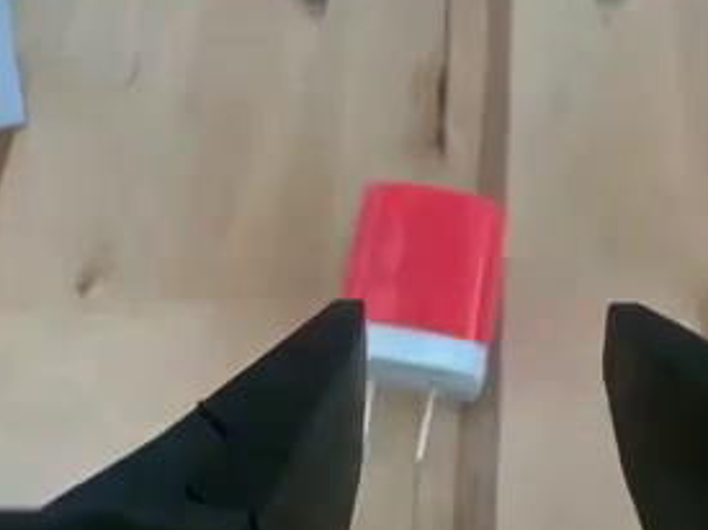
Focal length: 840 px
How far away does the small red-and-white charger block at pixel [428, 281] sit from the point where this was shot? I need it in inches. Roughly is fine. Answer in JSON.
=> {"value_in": 7}
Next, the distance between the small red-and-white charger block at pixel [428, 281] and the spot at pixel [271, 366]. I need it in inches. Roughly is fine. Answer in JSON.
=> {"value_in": 4}
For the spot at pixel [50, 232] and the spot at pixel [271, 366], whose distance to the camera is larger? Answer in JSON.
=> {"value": "spot at pixel [50, 232]"}
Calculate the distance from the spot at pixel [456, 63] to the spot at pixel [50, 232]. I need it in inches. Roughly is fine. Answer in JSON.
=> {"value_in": 5}
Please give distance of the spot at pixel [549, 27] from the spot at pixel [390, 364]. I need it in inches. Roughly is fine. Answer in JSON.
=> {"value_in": 4}
